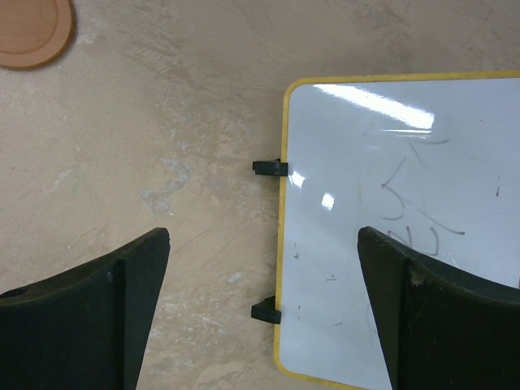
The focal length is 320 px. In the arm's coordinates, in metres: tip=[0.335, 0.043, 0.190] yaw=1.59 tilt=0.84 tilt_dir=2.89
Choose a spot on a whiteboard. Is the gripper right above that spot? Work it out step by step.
Whiteboard: pixel (414, 160)
Where the gripper would land: (214, 199)
Gap right in the image ≈ 0.160 m
Gap up in the image ≈ 0.037 m
Image right, in the arm's axes = (cos(yaw), sin(yaw)) = (cos(1.59), sin(1.59)) = (-0.019, 1.000)
Image up, in the arm's axes = (-sin(yaw), cos(yaw)) = (-1.000, -0.019)
Move = gap right · image right + gap up · image up = 0.160 · (-0.019, 1.000) + 0.037 · (-1.000, -0.019) = (-0.040, 0.159) m
Target = tip + move = (0.335, 0.043) + (-0.040, 0.159) = (0.295, 0.202) m
Distance to move = √((-0.040)² + 0.159²) = 0.164 m
Lined up (within 0.02 m)? 0.164 ≥ 0.02, so no
